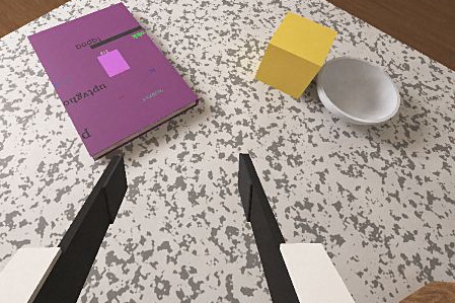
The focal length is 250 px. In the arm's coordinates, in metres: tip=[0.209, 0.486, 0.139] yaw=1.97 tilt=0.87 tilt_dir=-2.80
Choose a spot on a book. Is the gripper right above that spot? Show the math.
Book: pixel (110, 78)
Going straight down, the gripper lands at: (181, 199)
Gap right in the picture ≈ -0.078 m
Gap up in the picture ≈ 0.125 m
Picture right, in the arm's axes = (cos(yaw), sin(yaw)) = (cos(1.97), sin(1.97)) = (-0.389, 0.921)
Picture up, in the arm's axes = (-sin(yaw), cos(yaw)) = (-0.921, -0.389)
Move = gap right × picture right + gap up × picture up = -0.078 × (-0.389, 0.921) + 0.125 × (-0.921, -0.389) = (-0.085, -0.120) m
Target = tip + move = (0.209, 0.486) + (-0.085, -0.120) = (0.124, 0.366) m
Distance to move = √((-0.085)² + (-0.120)²) = 0.147 m
Lined up (within 0.02 m)? 0.147 ≥ 0.02, so no
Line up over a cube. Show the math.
Cube: pixel (295, 55)
Going straight down, the gripper lands at: (181, 199)
Gap right in the picture ≈ 0.108 m
Gap up in the picture ≈ 0.127 m
Picture right, in the arm's axes = (cos(yaw), sin(yaw)) = (cos(1.97), sin(1.97)) = (-0.389, 0.921)
Picture up, in the arm's axes = (-sin(yaw), cos(yaw)) = (-0.921, -0.389)
Move = gap right × picture right + gap up × picture up = 0.108 × (-0.389, 0.921) + 0.127 × (-0.921, -0.389) = (-0.159, 0.050) m
Target = tip + move = (0.209, 0.486) + (-0.159, 0.050) = (0.050, 0.536) m
Distance to move = √((-0.159)² + 0.050²) = 0.167 m
Lined up to begin with (within 0.02 m)? 0.167 ≥ 0.02, so no
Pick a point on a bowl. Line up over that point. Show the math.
Bowl: pixel (357, 90)
Going straight down, the gripper lands at: (181, 199)
Gap right in the picture ≈ 0.202 m
Gap up in the picture ≈ 0.124 m
Picture right, in the arm's axes = (cos(yaw), sin(yaw)) = (cos(1.97), sin(1.97)) = (-0.389, 0.921)
Picture up, in the arm's axes = (-sin(yaw), cos(yaw)) = (-0.921, -0.389)
Move = gap right × picture right + gap up × picture up = 0.202 × (-0.389, 0.921) + 0.124 × (-0.921, -0.389) = (-0.193, 0.138) m
Target = tip + move = (0.209, 0.486) + (-0.193, 0.138) = (0.016, 0.624) m
Distance to move = √((-0.193)² + 0.138²) = 0.237 m
Lined up to begin with (within 0.02 m)? 0.237 ≥ 0.02, so no
